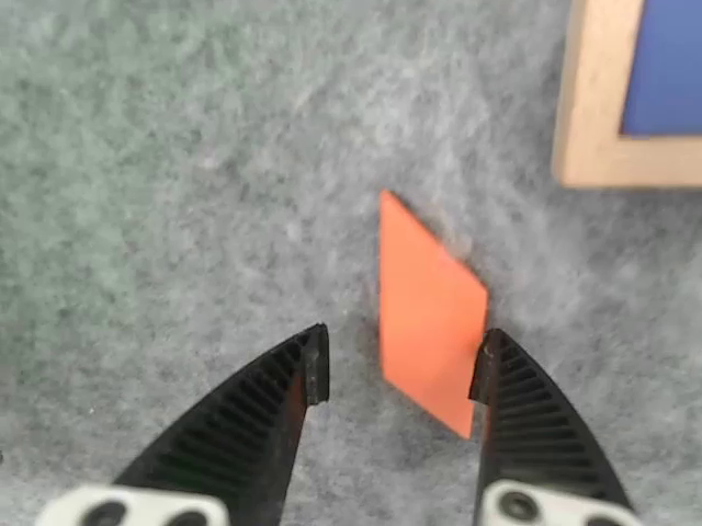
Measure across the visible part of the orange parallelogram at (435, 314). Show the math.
Real size ≈ 2.7 cm
Edge pixels: (378, 314), (487, 314)
Size in the image = 487 - 378 = 109 px
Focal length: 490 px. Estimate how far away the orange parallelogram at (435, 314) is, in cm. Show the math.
Depth = focal length * real size / size in the image = 490 * 2.7 / 109 = 12.1 cm
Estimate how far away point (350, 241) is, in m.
0.12
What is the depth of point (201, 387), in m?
0.14
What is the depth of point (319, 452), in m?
0.15
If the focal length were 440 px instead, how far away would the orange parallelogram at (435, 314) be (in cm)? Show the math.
Depth = focal length * real size / size in the image = 440 * 2.7 / 109 = 10.9 cm
